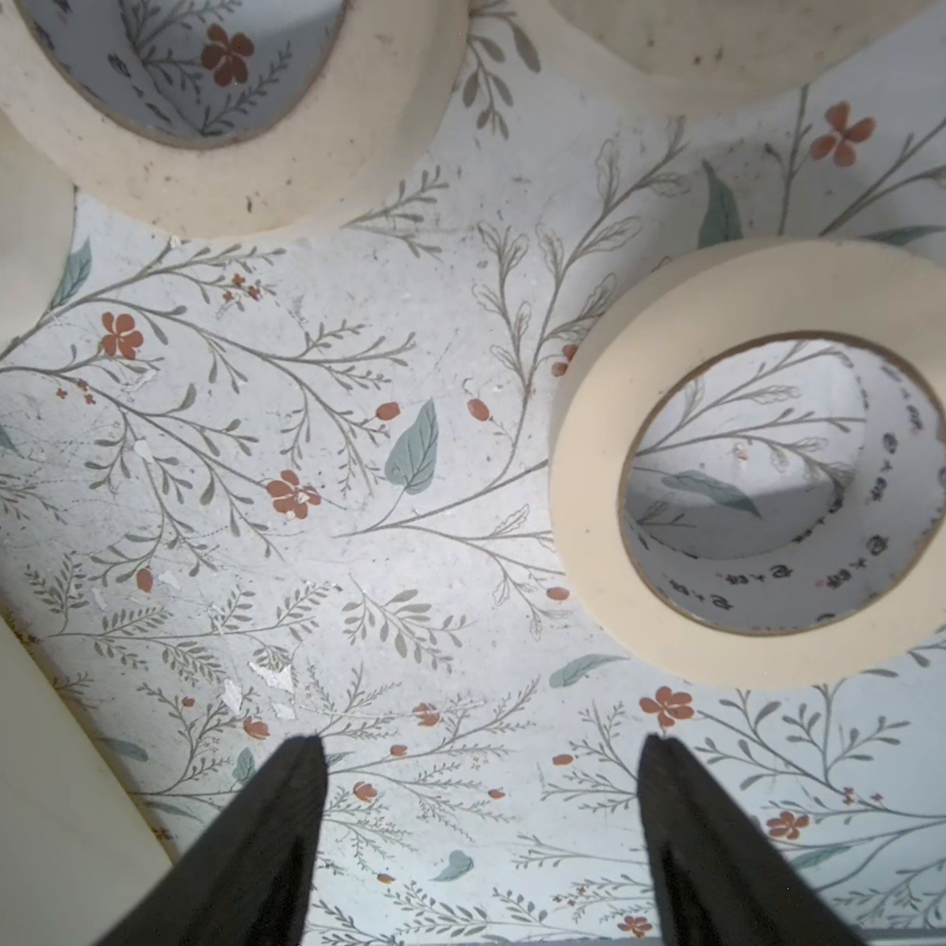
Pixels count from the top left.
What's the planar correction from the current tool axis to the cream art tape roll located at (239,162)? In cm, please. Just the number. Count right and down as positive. -6.0, -9.1
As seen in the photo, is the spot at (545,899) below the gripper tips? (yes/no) Yes.
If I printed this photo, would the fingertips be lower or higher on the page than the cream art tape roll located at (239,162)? Lower.
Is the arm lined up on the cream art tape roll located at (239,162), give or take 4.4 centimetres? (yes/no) No.
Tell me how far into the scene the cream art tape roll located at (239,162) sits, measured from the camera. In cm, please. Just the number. 12.4
